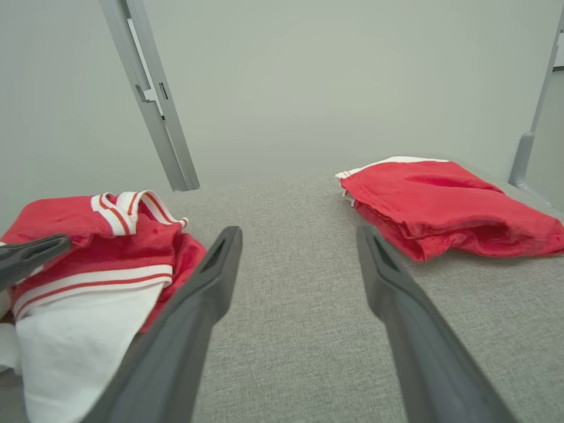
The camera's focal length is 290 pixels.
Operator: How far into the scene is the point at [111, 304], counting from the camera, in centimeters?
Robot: about 21.0 centimeters
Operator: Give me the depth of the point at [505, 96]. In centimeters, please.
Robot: about 74.7 centimeters
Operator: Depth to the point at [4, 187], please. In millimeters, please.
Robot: about 736 millimeters
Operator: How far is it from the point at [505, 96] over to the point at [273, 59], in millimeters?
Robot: about 633 millimeters
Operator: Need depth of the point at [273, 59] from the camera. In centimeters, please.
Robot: about 64.7 centimeters
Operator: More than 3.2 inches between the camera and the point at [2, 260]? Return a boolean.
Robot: true
